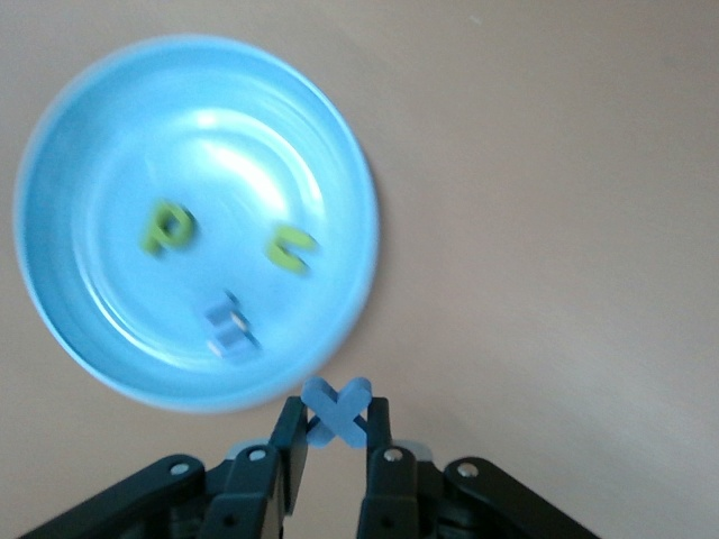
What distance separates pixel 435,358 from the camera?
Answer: 9.9 inches
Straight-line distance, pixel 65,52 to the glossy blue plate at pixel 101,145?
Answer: 2.6 inches
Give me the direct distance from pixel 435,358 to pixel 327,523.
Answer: 4.7 inches
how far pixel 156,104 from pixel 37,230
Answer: 3.8 inches
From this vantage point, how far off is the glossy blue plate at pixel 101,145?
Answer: 9.8 inches
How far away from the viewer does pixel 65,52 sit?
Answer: 10.2 inches
